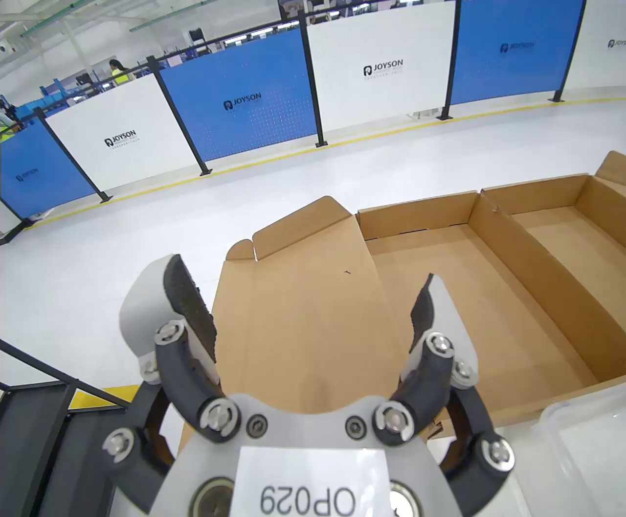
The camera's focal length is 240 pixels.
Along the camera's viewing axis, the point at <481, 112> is 2.53 meters out.
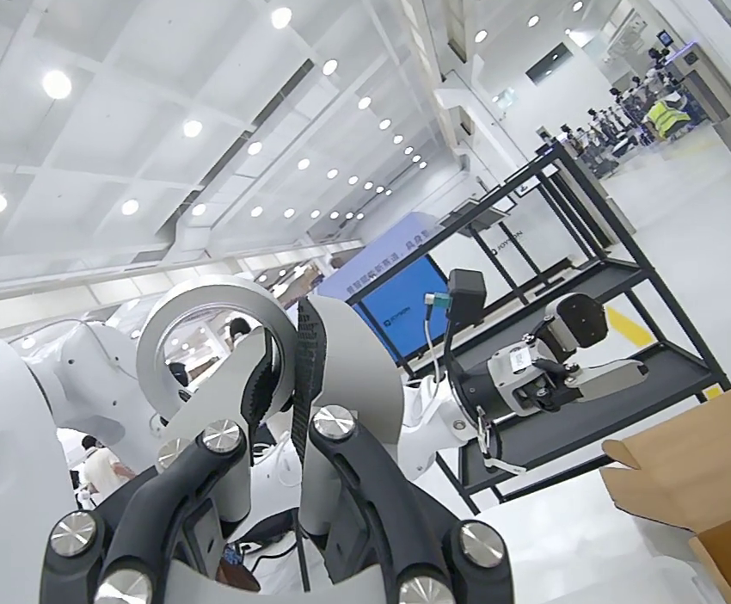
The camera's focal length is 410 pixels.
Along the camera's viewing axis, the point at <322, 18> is 4.40 meters out.
